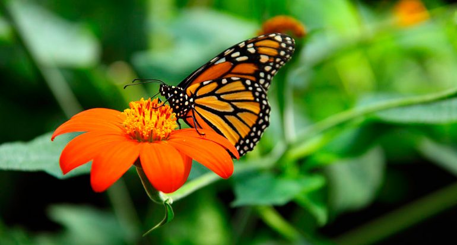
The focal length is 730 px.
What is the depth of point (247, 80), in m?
0.33
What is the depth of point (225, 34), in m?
0.46
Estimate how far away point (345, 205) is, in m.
0.41
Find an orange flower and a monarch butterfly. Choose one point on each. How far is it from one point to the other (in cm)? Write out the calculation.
Orange flower: pixel (142, 146), depth ≈ 26.1 cm
Monarch butterfly: pixel (232, 90), depth ≈ 33.8 cm
Gap in the image plane ≈ 4.0 cm
Depth gap = 33.8 - 26.1 = 7.7 cm
Straight-line distance = √(gap in the image plane² + depth gap²) = √(4.0² + 7.7²) = 8.7 cm
